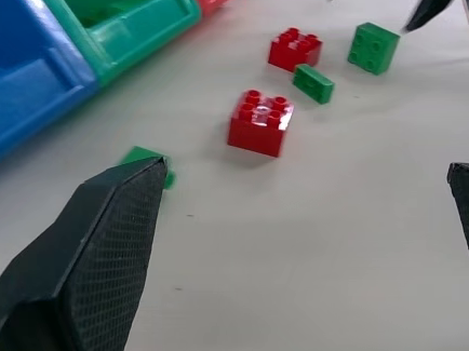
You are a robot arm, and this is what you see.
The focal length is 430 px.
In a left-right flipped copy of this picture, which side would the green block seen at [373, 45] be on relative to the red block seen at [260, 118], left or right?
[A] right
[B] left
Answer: [B] left
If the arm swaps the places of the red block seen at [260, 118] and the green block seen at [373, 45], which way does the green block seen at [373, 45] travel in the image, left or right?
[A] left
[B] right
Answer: [A] left
